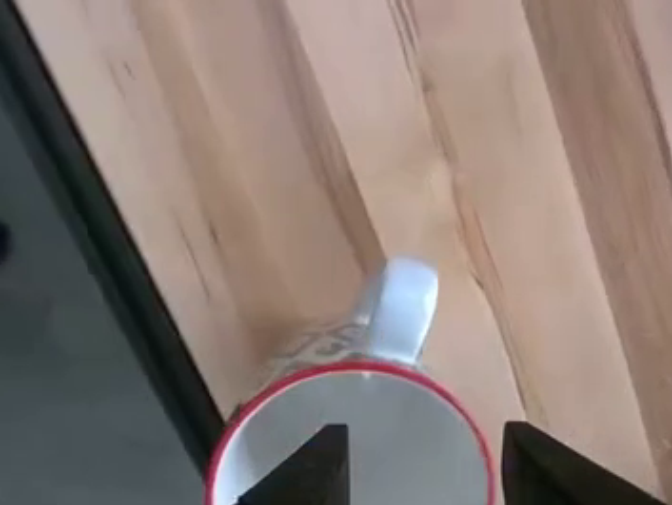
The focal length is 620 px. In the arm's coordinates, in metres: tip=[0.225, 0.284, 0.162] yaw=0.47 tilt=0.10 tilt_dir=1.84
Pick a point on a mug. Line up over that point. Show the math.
Mug: at (347, 380)
Spot straight below the gripper: (406, 347)
Offset right in the image ≈ -0.017 m
Offset up in the image ≈ -0.007 m
Image right, in the arm's axes = (cos(yaw), sin(yaw)) = (cos(0.47), sin(0.47)) = (0.892, 0.453)
Image up, in the arm's axes = (-sin(yaw), cos(yaw)) = (-0.453, 0.892)
Move = offset right × image right + offset up × image up = -0.017 × (0.892, 0.453) + (-0.007) × (-0.453, 0.892) = (-0.012, -0.014) m
Goal = tip + move = (0.225, 0.284) + (-0.012, -0.014) = (0.213, 0.270) m
Distance to move = √((-0.012)² + (-0.014)²) = 0.018 m
Lined up before the move (within 0.02 m)? 0.018 < 0.02, so yes
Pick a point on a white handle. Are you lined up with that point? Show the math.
White handle: at (396, 305)
Spot straight below the gripper: (406, 347)
Offset right in the image ≈ -0.003 m
Offset up in the image ≈ 0.012 m
Image right, in the arm's axes = (cos(yaw), sin(yaw)) = (cos(0.47), sin(0.47)) = (0.892, 0.453)
Image up, in the arm's axes = (-sin(yaw), cos(yaw)) = (-0.453, 0.892)
Move = offset right × image right + offset up × image up = -0.003 × (0.892, 0.453) + 0.012 × (-0.453, 0.892) = (-0.008, 0.009) m
Goal = tip + move = (0.225, 0.284) + (-0.008, 0.009) = (0.217, 0.293) m
Distance to move = √((-0.008)² + 0.009²) = 0.012 m
Lined up (within 0.02 m)? 0.012 < 0.02, so yes
